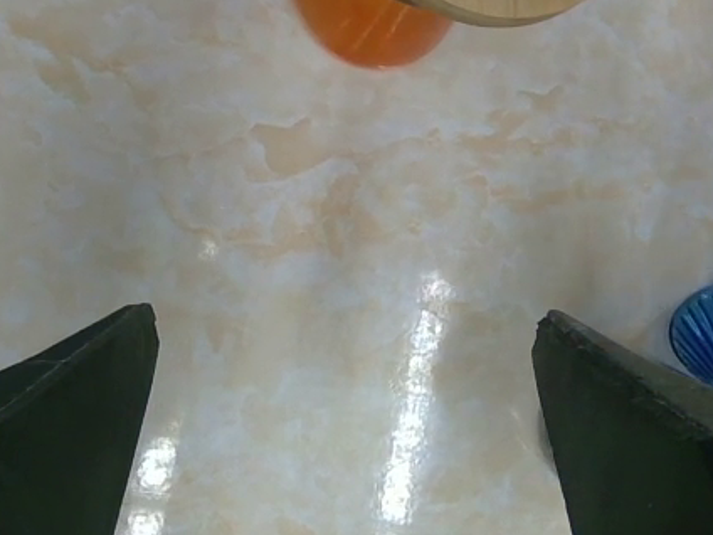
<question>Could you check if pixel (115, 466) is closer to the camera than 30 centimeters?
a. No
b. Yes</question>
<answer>b</answer>
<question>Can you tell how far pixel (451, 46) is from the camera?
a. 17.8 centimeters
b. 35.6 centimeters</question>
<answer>b</answer>
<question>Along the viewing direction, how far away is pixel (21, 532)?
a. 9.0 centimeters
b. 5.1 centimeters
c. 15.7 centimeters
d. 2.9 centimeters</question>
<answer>a</answer>
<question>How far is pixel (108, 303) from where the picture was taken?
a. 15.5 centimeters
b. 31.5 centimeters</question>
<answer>b</answer>
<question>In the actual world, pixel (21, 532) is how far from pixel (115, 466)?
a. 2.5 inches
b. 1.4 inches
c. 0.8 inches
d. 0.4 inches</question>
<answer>b</answer>
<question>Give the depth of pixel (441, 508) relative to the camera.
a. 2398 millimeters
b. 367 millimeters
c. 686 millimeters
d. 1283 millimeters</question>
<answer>b</answer>
